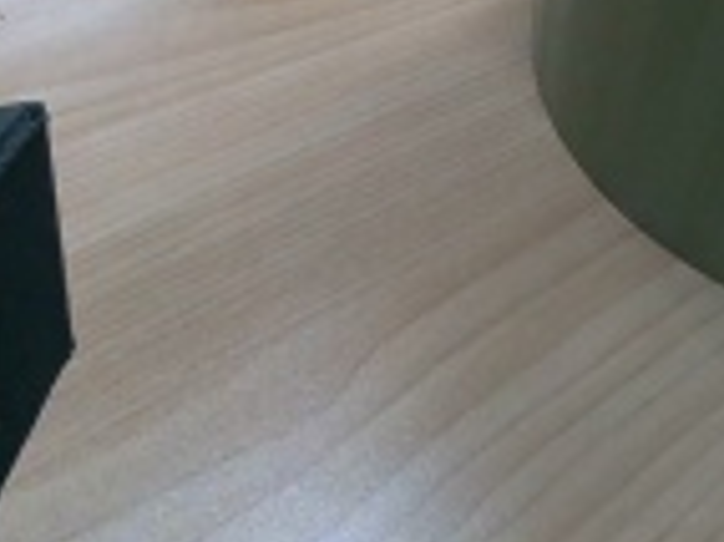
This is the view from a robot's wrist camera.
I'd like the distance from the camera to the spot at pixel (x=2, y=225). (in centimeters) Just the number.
9.6
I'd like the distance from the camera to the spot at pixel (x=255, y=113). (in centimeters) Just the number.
26.0
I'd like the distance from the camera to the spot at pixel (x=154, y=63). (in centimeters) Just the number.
26.9
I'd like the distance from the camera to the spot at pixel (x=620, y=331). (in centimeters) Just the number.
22.8
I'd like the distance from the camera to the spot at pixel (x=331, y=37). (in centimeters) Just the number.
27.6
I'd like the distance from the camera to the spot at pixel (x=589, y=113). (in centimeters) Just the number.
24.0
